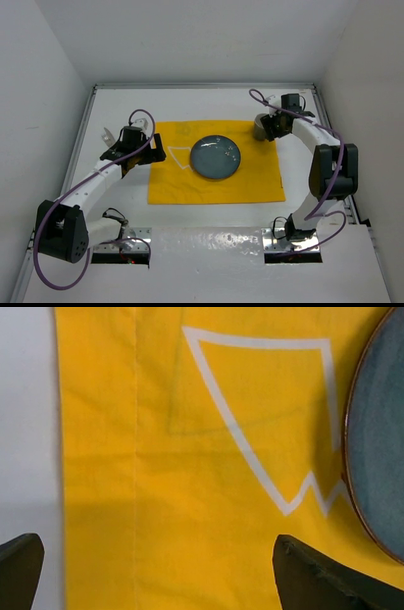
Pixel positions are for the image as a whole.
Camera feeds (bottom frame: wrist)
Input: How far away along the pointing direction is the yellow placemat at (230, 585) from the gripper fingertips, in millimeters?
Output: 41
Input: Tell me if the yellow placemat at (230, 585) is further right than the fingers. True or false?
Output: True
